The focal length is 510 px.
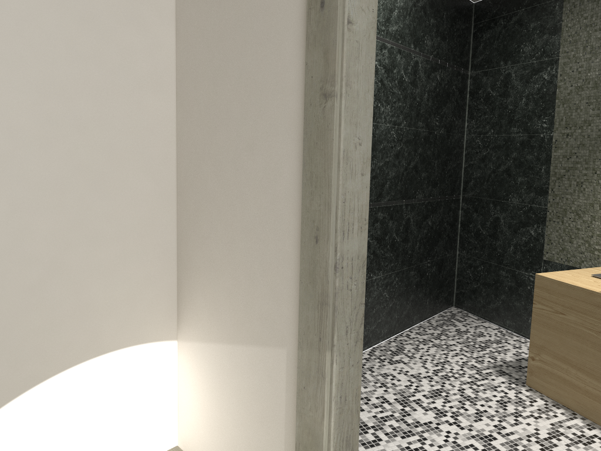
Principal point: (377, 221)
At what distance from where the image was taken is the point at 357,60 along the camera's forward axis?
1.51m

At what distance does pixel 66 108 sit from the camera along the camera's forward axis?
1872mm

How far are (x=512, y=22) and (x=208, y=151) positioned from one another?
3.07m

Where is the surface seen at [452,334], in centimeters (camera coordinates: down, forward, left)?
(91, 416, -61)

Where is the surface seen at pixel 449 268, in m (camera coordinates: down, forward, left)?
(0.43, 4.77, -0.67)

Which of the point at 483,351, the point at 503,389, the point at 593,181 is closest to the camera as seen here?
the point at 503,389

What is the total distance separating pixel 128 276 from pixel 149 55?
0.92 meters

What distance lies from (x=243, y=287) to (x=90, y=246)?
0.63 meters

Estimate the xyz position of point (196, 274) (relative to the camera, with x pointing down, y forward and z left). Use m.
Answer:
(0.23, 2.21, 0.78)

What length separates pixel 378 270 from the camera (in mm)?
3753

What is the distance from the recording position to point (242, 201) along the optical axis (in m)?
1.92

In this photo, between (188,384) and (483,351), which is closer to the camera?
(188,384)

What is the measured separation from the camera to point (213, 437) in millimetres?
2192

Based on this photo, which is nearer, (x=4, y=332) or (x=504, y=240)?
(x=4, y=332)

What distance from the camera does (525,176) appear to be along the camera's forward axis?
13.5 ft

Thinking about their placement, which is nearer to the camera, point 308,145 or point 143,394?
point 308,145

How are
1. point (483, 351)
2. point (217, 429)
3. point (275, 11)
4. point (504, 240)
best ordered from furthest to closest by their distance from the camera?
point (504, 240) > point (483, 351) > point (217, 429) > point (275, 11)

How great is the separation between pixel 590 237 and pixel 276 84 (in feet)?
8.76

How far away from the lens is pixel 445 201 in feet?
14.9

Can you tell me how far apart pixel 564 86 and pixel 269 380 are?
3.01m

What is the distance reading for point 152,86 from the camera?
7.02 ft

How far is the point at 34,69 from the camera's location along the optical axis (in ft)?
5.82

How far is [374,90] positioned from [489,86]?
1.42m
